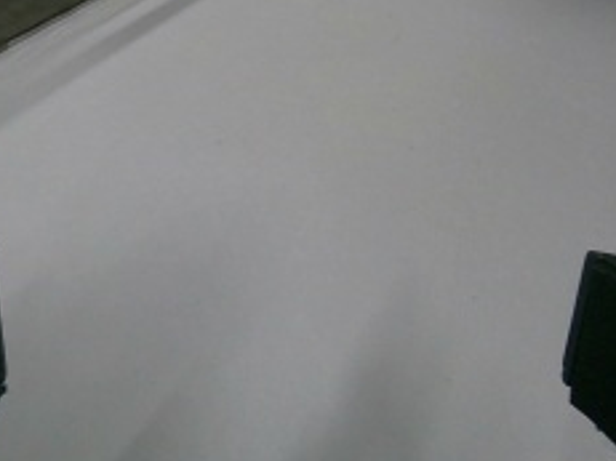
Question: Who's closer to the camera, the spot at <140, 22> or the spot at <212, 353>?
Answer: The spot at <212, 353>.

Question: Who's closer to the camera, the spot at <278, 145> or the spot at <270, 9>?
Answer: The spot at <278, 145>.

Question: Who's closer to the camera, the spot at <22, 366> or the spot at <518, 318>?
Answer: The spot at <22, 366>.

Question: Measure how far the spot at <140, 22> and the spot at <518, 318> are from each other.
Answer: 0.183 m.

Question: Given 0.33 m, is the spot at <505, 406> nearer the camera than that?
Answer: Yep.

